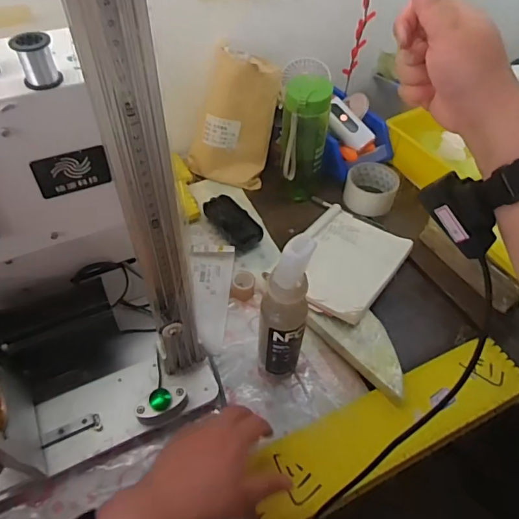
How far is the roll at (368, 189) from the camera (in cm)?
75.0
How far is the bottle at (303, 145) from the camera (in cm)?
69.1
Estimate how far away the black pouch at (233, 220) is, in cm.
70.3
